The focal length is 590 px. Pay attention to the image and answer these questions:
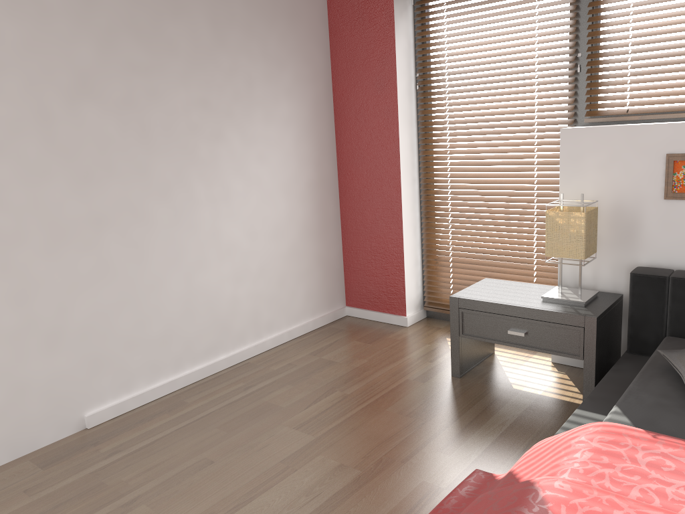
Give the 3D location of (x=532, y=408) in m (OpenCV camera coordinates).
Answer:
(0.84, 0.67, 2.63)

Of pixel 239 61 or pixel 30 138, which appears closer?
pixel 30 138

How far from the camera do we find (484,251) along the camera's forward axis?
3565 millimetres

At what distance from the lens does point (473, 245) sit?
142 inches

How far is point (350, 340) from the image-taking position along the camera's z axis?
142 inches

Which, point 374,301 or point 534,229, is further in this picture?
point 374,301

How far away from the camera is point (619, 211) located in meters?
2.77

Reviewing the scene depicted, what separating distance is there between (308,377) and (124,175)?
1361 mm

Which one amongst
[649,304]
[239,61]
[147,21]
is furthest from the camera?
[239,61]

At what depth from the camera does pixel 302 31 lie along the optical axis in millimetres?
3563

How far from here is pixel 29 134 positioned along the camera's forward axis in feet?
7.91

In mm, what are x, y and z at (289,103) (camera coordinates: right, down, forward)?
(-313, -914, 3532)

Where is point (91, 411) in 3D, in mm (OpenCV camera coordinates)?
(-1151, 712, 2726)

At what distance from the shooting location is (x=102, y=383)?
108 inches

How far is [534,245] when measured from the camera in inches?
132

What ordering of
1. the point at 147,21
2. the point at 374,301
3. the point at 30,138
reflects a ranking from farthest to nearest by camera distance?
the point at 374,301, the point at 147,21, the point at 30,138

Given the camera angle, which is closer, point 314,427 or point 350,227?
point 314,427

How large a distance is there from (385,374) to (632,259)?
1321 millimetres

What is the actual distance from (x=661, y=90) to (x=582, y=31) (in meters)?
0.49

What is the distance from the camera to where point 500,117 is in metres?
3.34

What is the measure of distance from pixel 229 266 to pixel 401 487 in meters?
1.63

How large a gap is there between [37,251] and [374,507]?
1696 millimetres

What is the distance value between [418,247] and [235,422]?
1.72 metres
